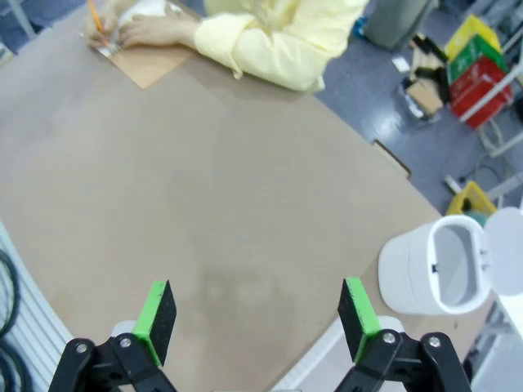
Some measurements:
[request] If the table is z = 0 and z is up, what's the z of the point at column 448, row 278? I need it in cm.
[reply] 4.6 cm
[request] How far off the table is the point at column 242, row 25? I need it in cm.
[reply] 7.7 cm
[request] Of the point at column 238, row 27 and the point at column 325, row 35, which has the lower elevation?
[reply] The point at column 238, row 27
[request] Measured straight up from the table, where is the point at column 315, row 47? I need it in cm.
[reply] 9.2 cm
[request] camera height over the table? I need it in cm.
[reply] 44.0 cm
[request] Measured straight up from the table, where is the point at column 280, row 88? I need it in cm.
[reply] 0.0 cm
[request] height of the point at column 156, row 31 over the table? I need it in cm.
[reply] 4.7 cm
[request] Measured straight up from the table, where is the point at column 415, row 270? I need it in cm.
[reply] 10.8 cm
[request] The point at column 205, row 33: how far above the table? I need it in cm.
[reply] 6.4 cm
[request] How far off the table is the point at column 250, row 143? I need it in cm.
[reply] 0.0 cm
